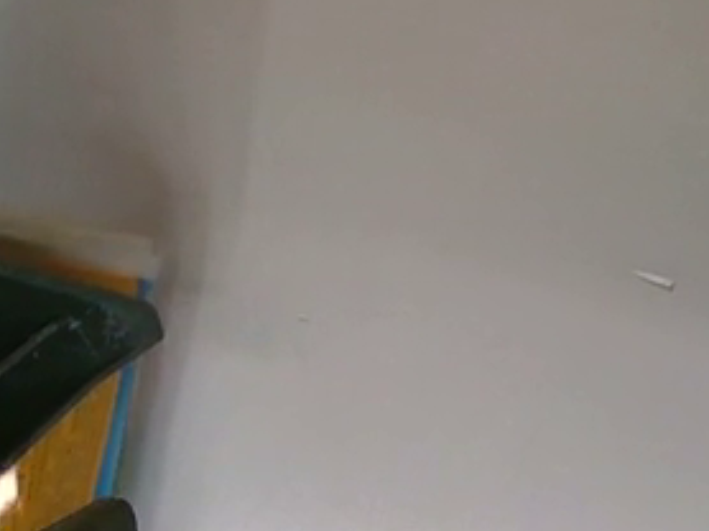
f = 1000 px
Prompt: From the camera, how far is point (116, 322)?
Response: roughly 30.1 cm

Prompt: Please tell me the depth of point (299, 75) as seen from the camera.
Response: roughly 34.1 cm

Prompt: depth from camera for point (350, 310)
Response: roughly 32.6 cm

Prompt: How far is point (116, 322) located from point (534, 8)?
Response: roughly 15.7 cm

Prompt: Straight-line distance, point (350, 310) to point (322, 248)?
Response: roughly 2.2 cm

